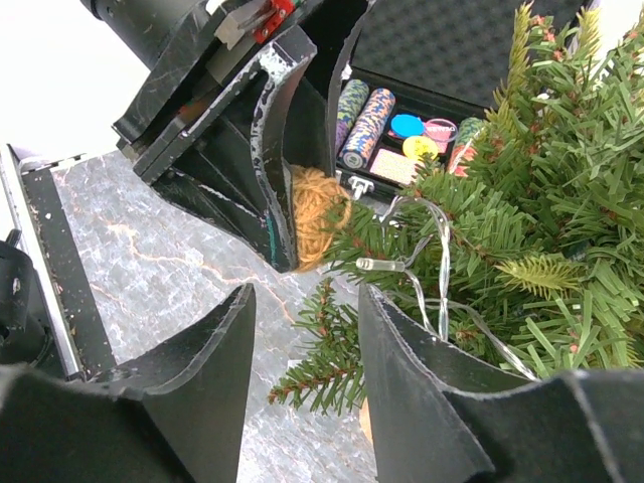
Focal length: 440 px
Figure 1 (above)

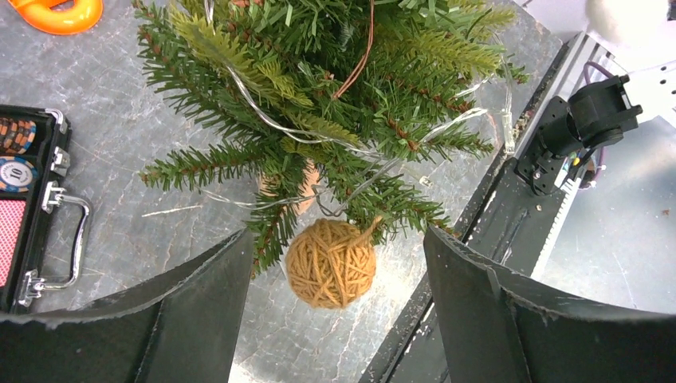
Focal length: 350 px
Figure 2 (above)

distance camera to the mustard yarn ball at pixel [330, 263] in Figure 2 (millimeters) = 188
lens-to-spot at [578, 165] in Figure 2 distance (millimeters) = 607
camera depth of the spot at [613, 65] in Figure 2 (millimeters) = 717
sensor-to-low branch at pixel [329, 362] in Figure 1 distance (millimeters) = 215
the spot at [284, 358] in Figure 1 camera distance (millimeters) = 456
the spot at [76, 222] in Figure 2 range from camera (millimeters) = 396
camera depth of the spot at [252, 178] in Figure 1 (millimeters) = 177
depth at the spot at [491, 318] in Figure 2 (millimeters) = 84
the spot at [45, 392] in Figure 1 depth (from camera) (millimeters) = 37
